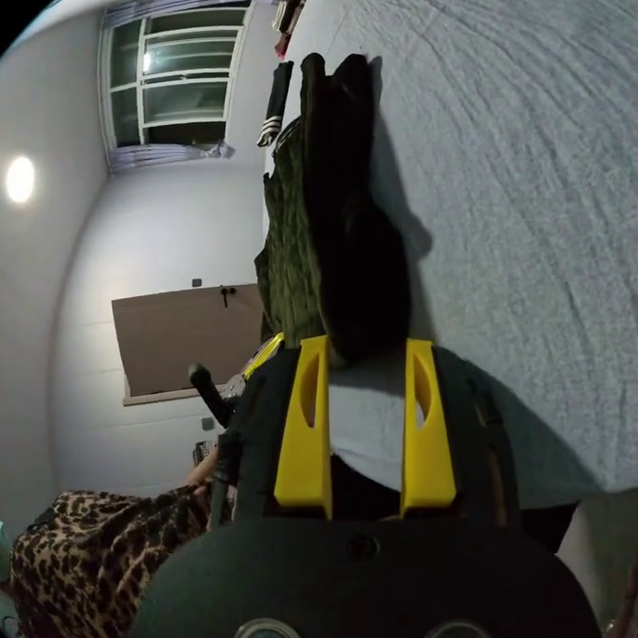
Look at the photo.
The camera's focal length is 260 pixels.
From the camera's point of view, is pixel 219,174 or pixel 488,378 farther away?
pixel 219,174
which is nearer, pixel 181,443 or pixel 587,450
pixel 587,450
Do you think pixel 205,553 or pixel 238,223 is closer to the camera?
pixel 205,553
How far is pixel 158,270 from where the picture was taken (centimetres)?
about 287 cm
Please give distance of pixel 488,378 from pixel 238,223. Answer in centimetres.
about 361 cm
Length of the straight line joining pixel 205,553 and pixel 219,174 (centimetres)?
about 441 cm
